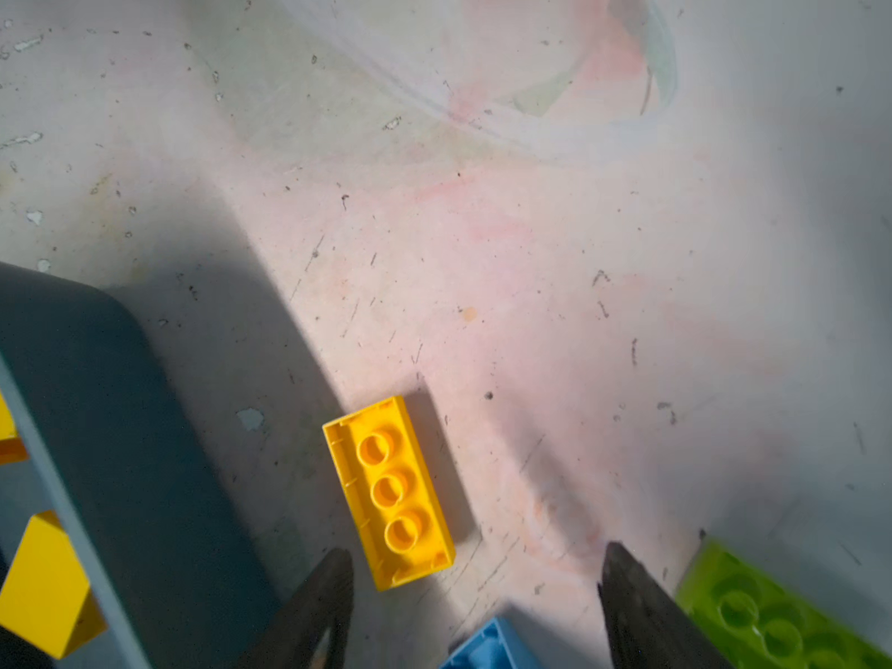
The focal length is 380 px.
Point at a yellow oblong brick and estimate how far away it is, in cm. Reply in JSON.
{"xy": [389, 491], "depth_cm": 15.0}
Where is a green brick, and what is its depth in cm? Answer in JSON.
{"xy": [766, 613], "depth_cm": 13.2}
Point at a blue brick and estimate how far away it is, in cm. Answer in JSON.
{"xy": [490, 646], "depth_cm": 14.3}
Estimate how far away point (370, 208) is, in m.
0.17
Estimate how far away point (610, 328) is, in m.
0.15
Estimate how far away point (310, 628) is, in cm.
7.1
